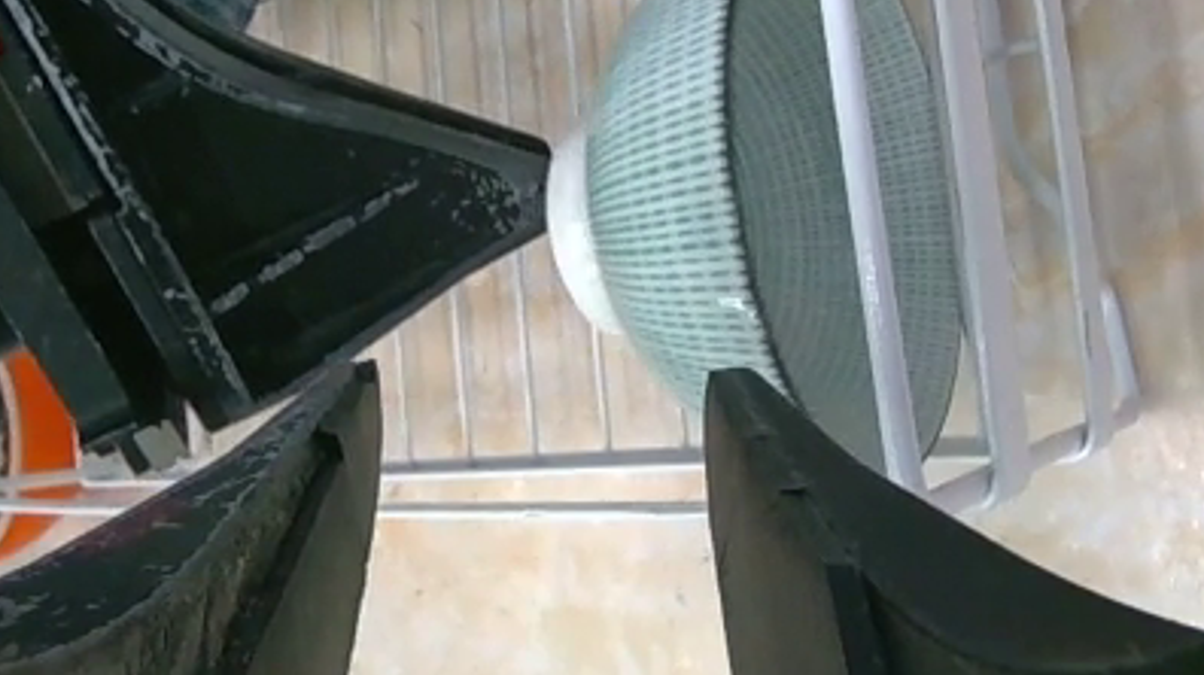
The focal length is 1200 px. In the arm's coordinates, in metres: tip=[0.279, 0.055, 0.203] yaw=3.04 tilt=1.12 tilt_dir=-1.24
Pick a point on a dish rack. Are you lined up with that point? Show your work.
Dish rack: at (509, 396)
Spot straight below the gripper: (1052, 347)
Offset right in the picture ≈ -0.185 m
Offset up in the picture ≈ -0.022 m
Picture right, in the arm's axes = (cos(yaw), sin(yaw)) = (cos(3.04), sin(3.04)) = (-0.995, 0.101)
Picture up, in the arm's axes = (-sin(yaw), cos(yaw)) = (-0.101, -0.995)
Move = offset right · picture right + offset up · picture up = -0.185 · (-0.995, 0.101) + (-0.022) · (-0.101, -0.995) = (0.186, 0.003) m
Target = tip + move = (0.279, 0.055) + (0.186, 0.003) = (0.465, 0.058) m
Distance to move = √(0.186² + 0.003²) = 0.186 m
Lined up (within 0.02 m)? 0.186 ≥ 0.02, so no
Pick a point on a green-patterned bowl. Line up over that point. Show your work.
Green-patterned bowl: at (706, 247)
Spot straight below the gripper: (1052, 347)
Offset right in the picture ≈ -0.003 m
Offset up in the picture ≈ 0.018 m
Picture right, in the arm's axes = (cos(yaw), sin(yaw)) = (cos(3.04), sin(3.04)) = (-0.995, 0.101)
Picture up, in the arm's axes = (-sin(yaw), cos(yaw)) = (-0.101, -0.995)
Move = offset right · picture right + offset up · picture up = -0.003 · (-0.995, 0.101) + 0.018 · (-0.101, -0.995) = (0.001, -0.018) m
Target = tip + move = (0.279, 0.055) + (0.001, -0.018) = (0.280, 0.037) m
Distance to move = √(0.001² + (-0.018)²) = 0.018 m
Lined up before the move (within 0.02 m)? 0.018 < 0.02, so yes
